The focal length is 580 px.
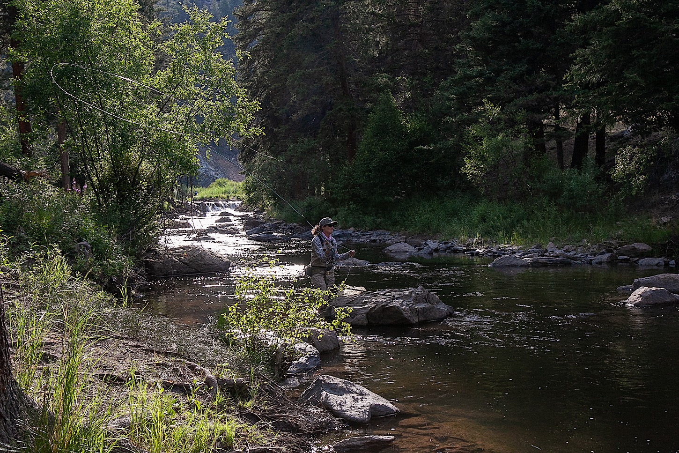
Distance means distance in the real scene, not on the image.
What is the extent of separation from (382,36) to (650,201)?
60.5 feet

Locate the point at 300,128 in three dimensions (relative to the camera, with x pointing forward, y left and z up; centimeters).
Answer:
(3781, 255, 641)

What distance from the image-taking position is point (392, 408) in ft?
19.6

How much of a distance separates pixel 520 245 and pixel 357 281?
8.52m

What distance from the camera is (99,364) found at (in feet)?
16.2

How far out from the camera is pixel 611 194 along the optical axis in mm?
21734

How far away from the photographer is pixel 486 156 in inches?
946

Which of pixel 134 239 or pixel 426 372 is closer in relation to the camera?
pixel 426 372

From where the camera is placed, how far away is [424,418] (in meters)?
5.83

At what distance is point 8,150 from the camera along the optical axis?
16812 mm

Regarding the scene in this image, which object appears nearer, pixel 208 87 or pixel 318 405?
pixel 318 405

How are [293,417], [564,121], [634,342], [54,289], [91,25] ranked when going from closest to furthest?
[293,417], [54,289], [634,342], [91,25], [564,121]

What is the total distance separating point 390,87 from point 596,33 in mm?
16267

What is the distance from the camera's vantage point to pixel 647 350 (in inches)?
316

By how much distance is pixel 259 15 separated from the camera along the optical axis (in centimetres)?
3847

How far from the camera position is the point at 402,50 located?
113ft

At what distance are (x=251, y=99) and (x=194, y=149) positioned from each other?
79.6 ft

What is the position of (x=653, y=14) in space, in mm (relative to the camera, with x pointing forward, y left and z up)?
(16641, -9023, 6074)

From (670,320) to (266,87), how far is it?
30.6m

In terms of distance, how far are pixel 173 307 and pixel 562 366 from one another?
716 centimetres

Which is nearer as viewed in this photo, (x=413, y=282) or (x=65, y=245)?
(x=65, y=245)

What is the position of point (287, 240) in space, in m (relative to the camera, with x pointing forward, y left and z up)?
(27.98, 2.50, -0.68)

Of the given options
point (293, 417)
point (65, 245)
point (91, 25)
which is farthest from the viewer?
point (91, 25)
